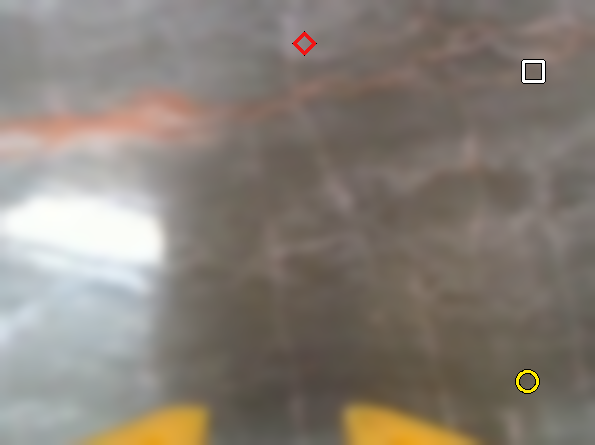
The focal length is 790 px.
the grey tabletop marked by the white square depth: 3.3 in
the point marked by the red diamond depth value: 3.4 in
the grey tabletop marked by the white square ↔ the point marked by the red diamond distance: 1.0 in
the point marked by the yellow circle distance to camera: 3.9 in
